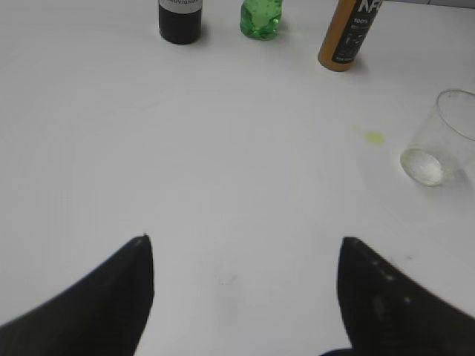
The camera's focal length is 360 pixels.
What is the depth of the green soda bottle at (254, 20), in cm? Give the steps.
Real span ≈ 5.5 cm
Opposite edges: (240, 20), (280, 20)
Apparent span = 280 − 240 = 40 px
Distance = focal length × real span ÷ apparent span = 360 × 5.5 ÷ 40 = 49.5 cm
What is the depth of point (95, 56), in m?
0.47
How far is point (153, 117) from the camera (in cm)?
42.1
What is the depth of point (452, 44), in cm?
56.0
